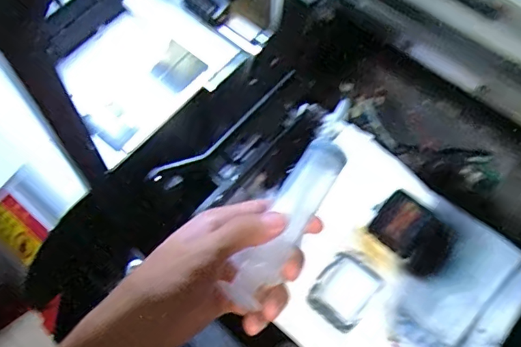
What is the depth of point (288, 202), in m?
0.33
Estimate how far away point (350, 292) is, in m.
0.36
